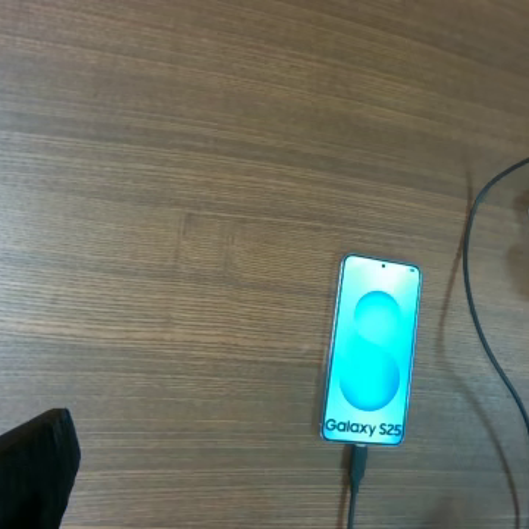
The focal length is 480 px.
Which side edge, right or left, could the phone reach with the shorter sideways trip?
right

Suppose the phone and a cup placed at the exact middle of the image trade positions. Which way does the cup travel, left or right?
right

